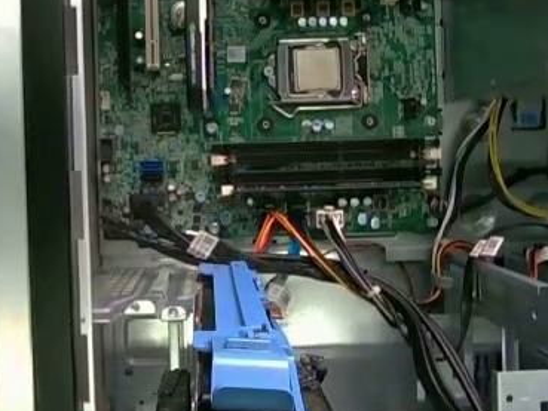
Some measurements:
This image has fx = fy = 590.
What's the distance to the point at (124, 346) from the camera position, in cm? 43.4 centimetres
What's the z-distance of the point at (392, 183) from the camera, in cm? 42.5 centimetres
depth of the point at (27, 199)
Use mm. 256 millimetres
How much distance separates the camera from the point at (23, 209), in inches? 16.6 inches
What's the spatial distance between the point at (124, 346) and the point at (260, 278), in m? 0.127 metres
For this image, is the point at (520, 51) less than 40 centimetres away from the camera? yes
